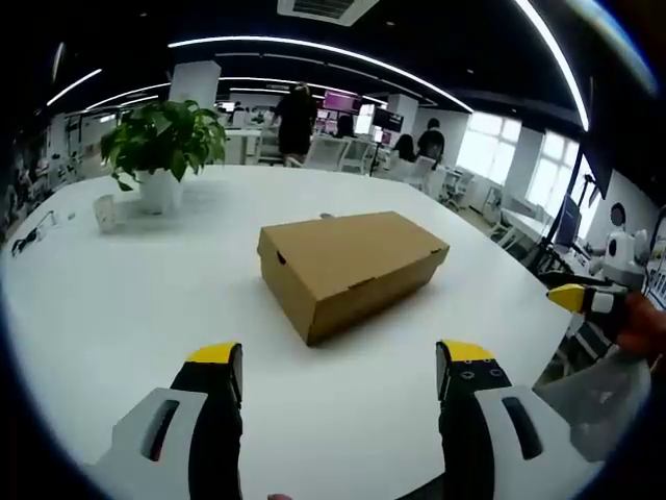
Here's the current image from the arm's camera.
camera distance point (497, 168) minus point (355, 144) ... 1.60 meters
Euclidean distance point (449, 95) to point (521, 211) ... 3.34 meters
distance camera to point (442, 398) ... 0.07 meters
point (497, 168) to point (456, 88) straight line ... 2.26 meters
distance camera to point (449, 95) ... 4.07 meters
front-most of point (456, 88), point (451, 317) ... Point (451, 317)
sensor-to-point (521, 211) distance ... 3.42 meters
